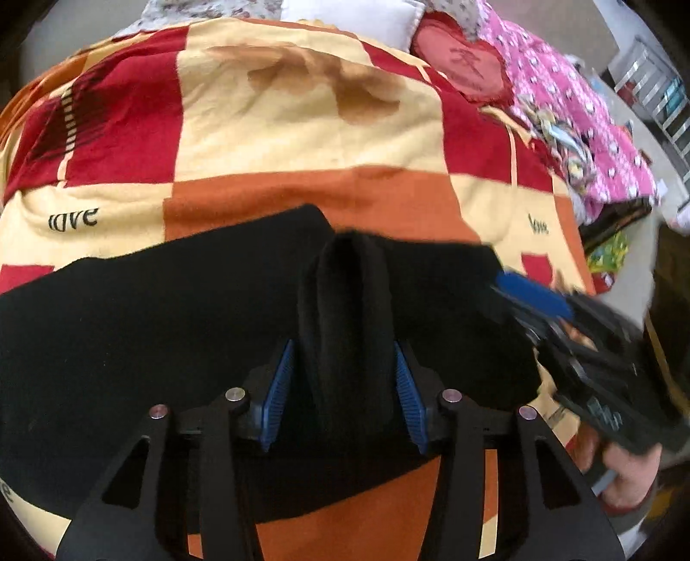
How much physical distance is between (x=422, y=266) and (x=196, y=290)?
128 mm

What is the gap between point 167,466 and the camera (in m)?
0.047

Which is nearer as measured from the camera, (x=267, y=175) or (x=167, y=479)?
(x=167, y=479)

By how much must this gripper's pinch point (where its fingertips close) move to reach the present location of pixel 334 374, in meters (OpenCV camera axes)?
(-0.002, 0.002, -0.029)

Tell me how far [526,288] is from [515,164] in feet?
0.773

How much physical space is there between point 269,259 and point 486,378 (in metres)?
0.150

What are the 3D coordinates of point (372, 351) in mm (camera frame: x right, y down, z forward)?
(12, 27, 102)

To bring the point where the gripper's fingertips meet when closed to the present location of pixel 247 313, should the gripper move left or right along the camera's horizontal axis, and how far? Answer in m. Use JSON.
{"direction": "left", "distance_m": 0.047}

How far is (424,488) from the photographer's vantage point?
0.403ft

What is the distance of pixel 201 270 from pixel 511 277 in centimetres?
19.1

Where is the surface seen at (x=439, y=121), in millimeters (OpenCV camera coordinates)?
(101, -168, 226)

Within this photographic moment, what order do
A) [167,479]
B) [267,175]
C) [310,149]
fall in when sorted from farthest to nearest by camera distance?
[310,149]
[267,175]
[167,479]

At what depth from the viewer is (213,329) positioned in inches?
4.70

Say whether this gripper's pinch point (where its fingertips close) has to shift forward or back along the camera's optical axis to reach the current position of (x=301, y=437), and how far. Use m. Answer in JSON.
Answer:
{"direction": "back", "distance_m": 0.023}

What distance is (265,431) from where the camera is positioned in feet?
0.218

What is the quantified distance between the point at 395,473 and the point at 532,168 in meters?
0.414

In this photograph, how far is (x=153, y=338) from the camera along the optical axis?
10.7 centimetres

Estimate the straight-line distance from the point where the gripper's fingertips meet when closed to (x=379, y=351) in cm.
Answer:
3.3

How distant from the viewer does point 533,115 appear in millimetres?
615

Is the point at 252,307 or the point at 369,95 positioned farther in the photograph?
the point at 369,95

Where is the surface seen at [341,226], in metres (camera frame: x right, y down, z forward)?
(0.000, -0.037, 0.175)

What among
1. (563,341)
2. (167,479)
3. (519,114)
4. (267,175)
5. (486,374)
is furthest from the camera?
(519,114)

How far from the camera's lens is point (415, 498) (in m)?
0.119

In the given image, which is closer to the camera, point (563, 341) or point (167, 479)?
point (167, 479)

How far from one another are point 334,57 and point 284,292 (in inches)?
8.35

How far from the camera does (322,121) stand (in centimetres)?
20.2

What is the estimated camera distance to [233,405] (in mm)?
71
